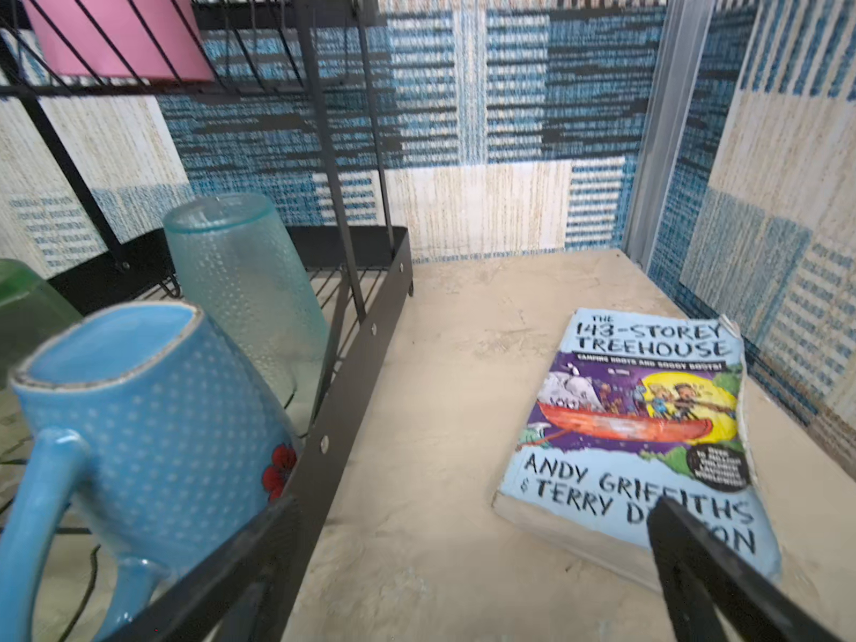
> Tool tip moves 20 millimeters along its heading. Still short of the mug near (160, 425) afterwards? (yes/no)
Yes
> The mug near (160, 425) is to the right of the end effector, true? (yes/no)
No
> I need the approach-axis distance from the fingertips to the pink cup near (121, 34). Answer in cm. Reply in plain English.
For the fingertips to be even with the pink cup near (121, 34), the arm must advance 18.5 centimeters.
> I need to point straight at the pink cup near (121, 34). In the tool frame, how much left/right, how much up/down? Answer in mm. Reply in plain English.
In the gripper's own frame, pointing the fingers straight at the pink cup near (121, 34) calls for a shift of 202 millimeters left and 131 millimeters up.
